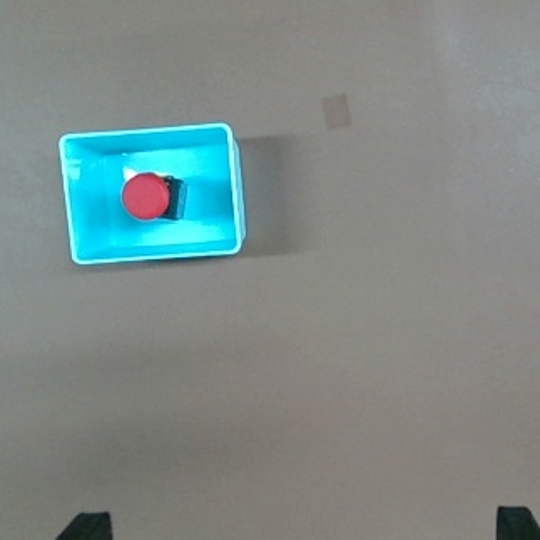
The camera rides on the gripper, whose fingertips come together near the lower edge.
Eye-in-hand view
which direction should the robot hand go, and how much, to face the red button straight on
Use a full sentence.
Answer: The alignment correction needed for the red button in the end effector's frame is 0.158 metres left and 0.101 metres up.
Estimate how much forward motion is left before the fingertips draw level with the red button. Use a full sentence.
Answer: Depth-wise, along the approach, the red button lies in front of the fingers by 0.379 metres.
